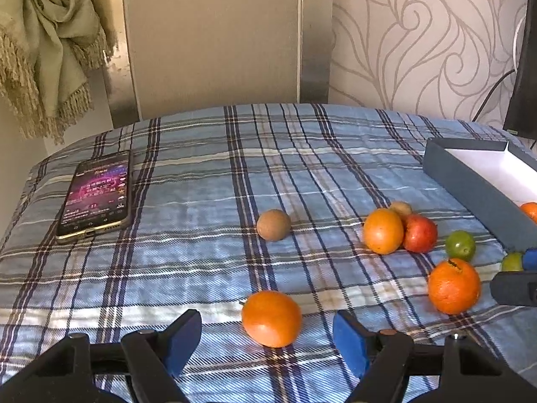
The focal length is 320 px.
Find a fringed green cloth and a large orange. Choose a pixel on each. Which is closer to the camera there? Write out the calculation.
Fringed green cloth: at (39, 31), depth ≈ 27.1 cm
Large orange: at (382, 230), depth ≈ 22.2 cm
Depths: 22.2 < 27.1
Closer to the camera: large orange
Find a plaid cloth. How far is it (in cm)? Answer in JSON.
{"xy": [210, 168], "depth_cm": 33.5}
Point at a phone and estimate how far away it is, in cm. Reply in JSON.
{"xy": [98, 203], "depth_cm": 27.9}
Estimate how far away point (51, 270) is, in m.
0.218
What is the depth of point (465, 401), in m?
0.054
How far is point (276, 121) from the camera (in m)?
0.407
